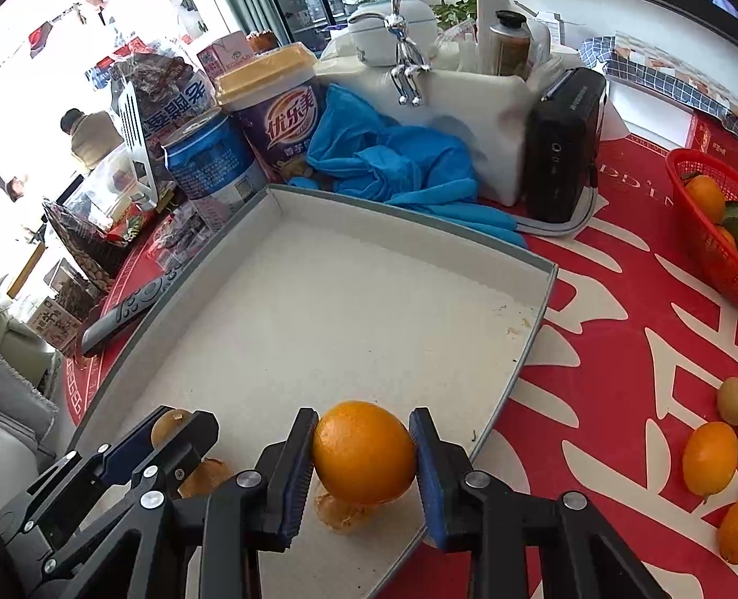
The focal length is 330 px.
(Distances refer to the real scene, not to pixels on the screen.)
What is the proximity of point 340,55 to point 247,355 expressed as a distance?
11.31 inches

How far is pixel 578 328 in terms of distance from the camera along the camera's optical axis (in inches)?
6.05

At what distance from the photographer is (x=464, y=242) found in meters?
0.16

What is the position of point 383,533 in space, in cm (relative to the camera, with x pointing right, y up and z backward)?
(0.7, -10.1, -11.6)

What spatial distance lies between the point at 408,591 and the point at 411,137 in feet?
0.86

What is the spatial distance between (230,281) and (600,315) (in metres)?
0.25

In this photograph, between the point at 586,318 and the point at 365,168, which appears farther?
the point at 365,168

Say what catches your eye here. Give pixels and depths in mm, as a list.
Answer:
- orange (363, 451): 89 mm
- red tabletop (600, 343): 145 mm

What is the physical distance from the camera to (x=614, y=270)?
0.553 feet

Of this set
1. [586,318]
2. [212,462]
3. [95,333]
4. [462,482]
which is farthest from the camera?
[95,333]

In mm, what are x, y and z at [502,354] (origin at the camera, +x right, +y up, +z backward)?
(67, -26, -153)

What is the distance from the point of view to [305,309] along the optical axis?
200 mm

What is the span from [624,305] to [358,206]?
6.90 inches

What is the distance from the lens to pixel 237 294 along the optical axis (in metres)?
0.22

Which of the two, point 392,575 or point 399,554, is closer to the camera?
point 392,575

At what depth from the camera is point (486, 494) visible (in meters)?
0.07

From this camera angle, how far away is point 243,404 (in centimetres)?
17.0

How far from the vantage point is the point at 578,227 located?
19.6 cm
